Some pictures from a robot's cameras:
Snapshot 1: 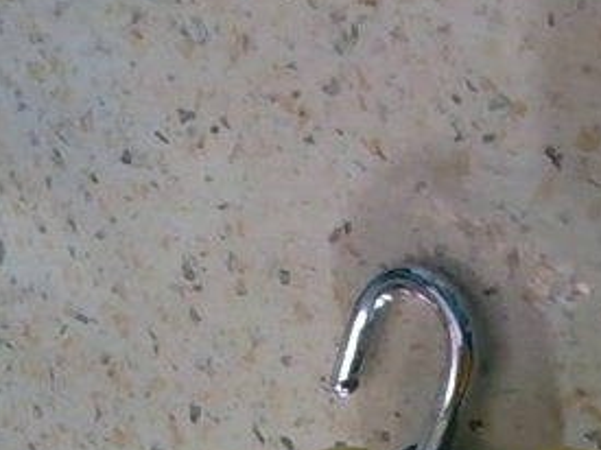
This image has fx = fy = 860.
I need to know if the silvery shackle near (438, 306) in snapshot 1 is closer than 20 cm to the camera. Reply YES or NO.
YES.

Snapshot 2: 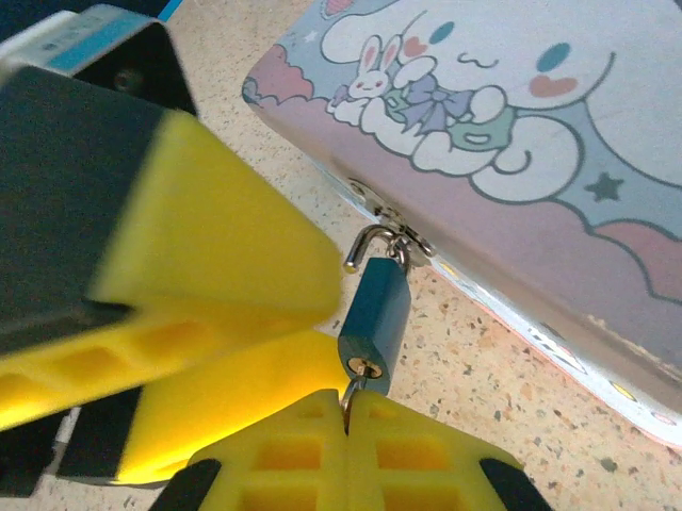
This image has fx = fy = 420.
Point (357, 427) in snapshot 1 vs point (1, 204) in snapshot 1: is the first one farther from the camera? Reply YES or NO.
NO.

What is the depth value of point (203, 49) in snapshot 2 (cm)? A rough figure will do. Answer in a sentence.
Along the camera's viewing axis, point (203, 49) in snapshot 2 is 41 cm out.

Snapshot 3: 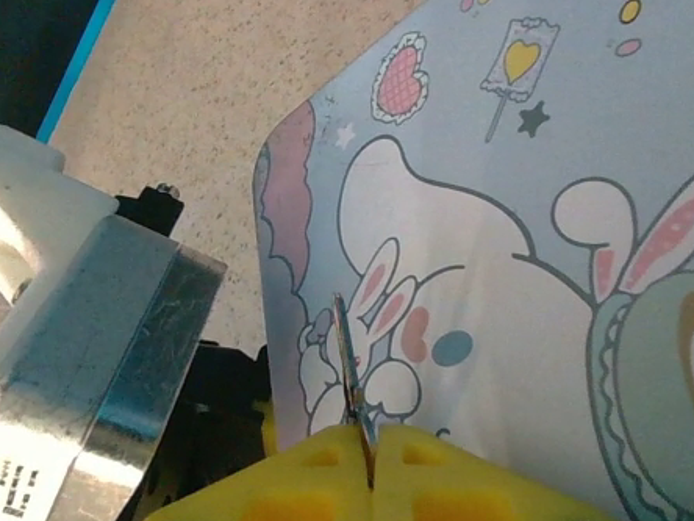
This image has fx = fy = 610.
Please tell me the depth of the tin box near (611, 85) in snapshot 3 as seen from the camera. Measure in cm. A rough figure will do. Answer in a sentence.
The depth of the tin box near (611, 85) in snapshot 3 is 9 cm.

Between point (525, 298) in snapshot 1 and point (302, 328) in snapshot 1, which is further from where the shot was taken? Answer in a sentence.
Of point (302, 328) in snapshot 1 and point (525, 298) in snapshot 1, the camera is farther from point (302, 328) in snapshot 1.

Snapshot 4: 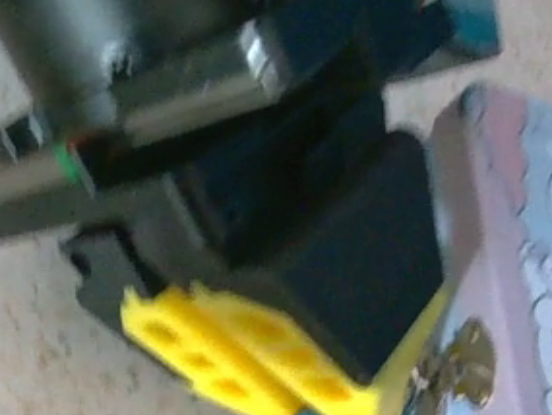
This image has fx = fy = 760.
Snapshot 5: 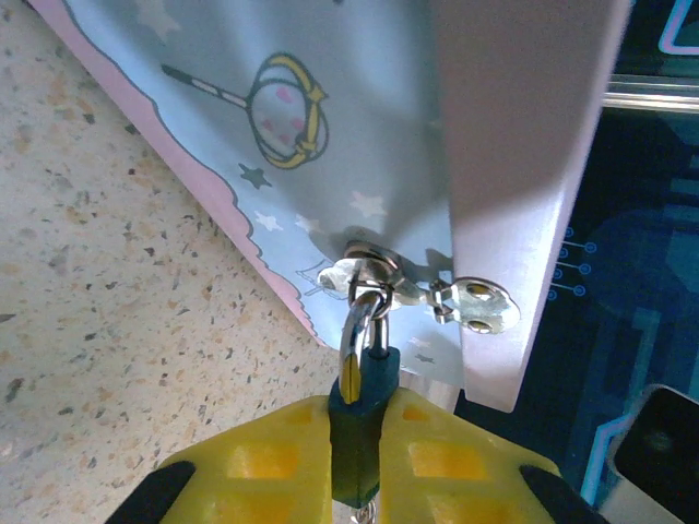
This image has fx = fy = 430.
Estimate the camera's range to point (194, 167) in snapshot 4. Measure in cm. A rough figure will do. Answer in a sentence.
The z-distance from the camera to point (194, 167) in snapshot 4 is 12 cm.

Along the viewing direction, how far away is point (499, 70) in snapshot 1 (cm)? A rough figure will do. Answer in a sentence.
The camera sees point (499, 70) in snapshot 1 at a depth of 10 cm.

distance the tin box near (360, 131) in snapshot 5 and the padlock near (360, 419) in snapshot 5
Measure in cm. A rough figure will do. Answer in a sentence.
The vector from the tin box near (360, 131) in snapshot 5 to the padlock near (360, 419) in snapshot 5 has a length of 5 cm.

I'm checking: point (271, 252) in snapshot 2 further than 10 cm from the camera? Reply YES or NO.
NO.

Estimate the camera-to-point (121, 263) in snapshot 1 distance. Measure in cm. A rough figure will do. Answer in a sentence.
Point (121, 263) in snapshot 1 has a depth from the camera of 16 cm.

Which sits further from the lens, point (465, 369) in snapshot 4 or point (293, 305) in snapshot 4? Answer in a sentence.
Looking at point (293, 305) in snapshot 4 and point (465, 369) in snapshot 4, the one further back is point (465, 369) in snapshot 4.

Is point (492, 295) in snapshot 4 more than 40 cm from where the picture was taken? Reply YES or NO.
NO.

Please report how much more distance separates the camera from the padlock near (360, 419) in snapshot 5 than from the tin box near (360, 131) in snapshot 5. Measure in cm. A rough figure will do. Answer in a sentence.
The camera's distance to the padlock near (360, 419) in snapshot 5 is greater than its distance to the tin box near (360, 131) in snapshot 5 by 2 cm.

